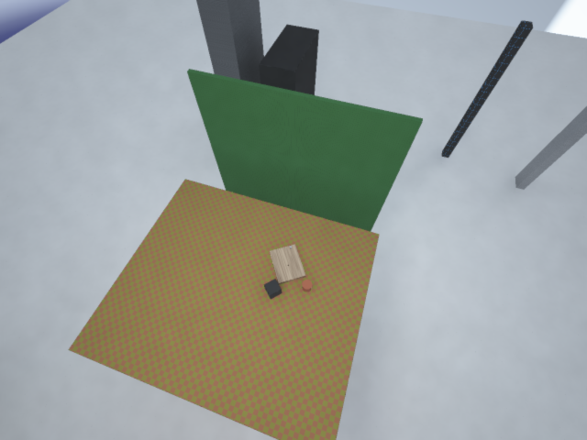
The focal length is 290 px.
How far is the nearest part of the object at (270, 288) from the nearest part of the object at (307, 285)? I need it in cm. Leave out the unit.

8

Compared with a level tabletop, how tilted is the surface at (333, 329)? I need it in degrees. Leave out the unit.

0

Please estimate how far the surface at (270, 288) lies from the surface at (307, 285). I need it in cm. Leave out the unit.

14

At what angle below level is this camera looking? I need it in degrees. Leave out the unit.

59

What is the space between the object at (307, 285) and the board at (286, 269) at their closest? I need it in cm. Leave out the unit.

2

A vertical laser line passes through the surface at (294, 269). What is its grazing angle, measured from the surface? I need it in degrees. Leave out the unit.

90

